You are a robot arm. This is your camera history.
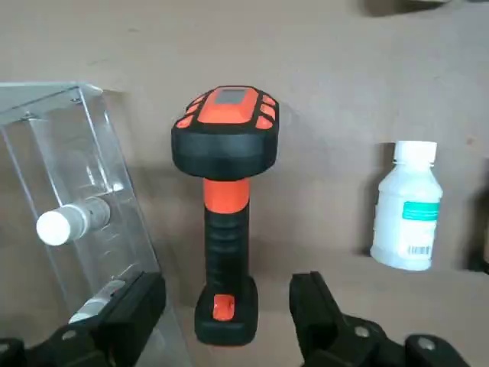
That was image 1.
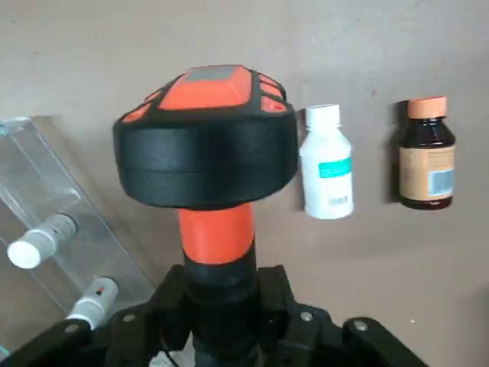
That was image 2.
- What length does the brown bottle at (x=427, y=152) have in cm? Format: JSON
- {"result_cm": 9.9}
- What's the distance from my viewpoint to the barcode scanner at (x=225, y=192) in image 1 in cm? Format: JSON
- {"result_cm": 19.1}
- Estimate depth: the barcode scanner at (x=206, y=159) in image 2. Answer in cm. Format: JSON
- {"result_cm": 7.5}
